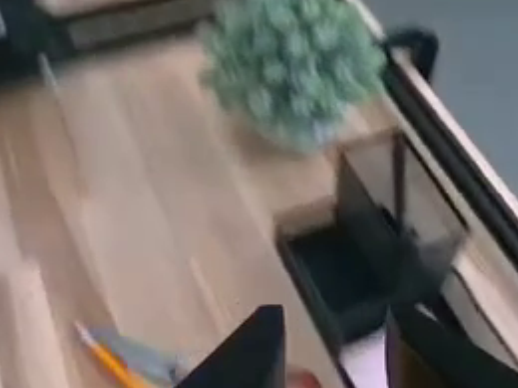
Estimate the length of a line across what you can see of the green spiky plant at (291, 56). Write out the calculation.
Actual size ≈ 12.6 cm
Opposite edges: (233, 112), (347, 4)
Size in the image = √((347 − 233)² + (112 − 4)²) = 157 px
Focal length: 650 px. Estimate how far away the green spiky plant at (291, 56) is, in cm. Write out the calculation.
Distance = focal length × actual size ÷ size in the image = 650 × 12.6 ÷ 157 = 52.2 cm
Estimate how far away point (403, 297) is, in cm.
46.2
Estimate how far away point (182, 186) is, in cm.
56.9
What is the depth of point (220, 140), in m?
0.601
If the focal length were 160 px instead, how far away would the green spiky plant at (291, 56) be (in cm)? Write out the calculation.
Distance = focal length × actual size ÷ size in the image = 160 × 12.6 ÷ 157 = 12.8 cm
